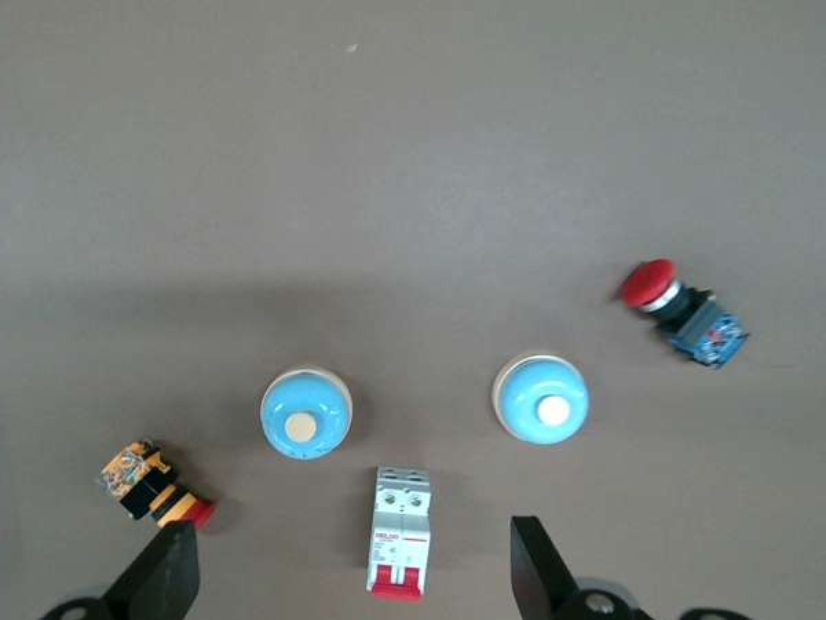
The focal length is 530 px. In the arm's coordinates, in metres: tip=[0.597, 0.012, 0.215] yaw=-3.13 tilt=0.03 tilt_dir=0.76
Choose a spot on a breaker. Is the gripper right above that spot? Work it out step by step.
Breaker: at (401, 550)
Going straight down, the gripper lands at: (376, 374)
Error right in the image ≈ 0.016 m
Error up in the image ≈ -0.099 m
Image right, in the arm's axes = (cos(yaw), sin(yaw)) = (cos(-3.13), sin(-3.13)) = (-1.000, -0.012)
Image up, in the arm's axes = (-sin(yaw), cos(yaw)) = (0.012, -1.000)
Move = error right × image right + error up × image up = 0.016 × (-1.000, -0.012) + (-0.099) × (0.012, -1.000) = (-0.017, 0.099) m
Target = tip + move = (0.597, 0.012) + (-0.017, 0.099) = (0.580, 0.111) m
Length of the move = √((-0.017)² + 0.099²) = 0.100 m
Lined up (within 0.02 m)? 0.100 ≥ 0.02, so no
